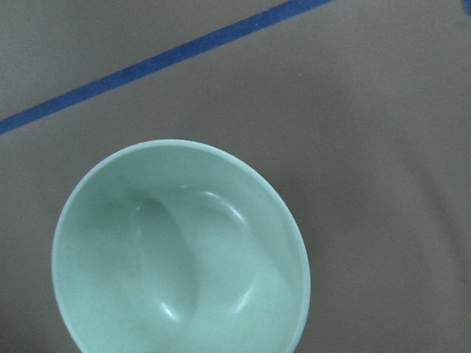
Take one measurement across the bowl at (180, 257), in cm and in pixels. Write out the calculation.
Real size ≈ 13.2 cm
Opposite edges: (53, 246), (304, 246)
Size in pixels = 304 − 53 = 251 px
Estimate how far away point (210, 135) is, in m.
0.218
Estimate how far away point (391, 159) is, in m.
0.196
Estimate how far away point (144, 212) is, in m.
0.212
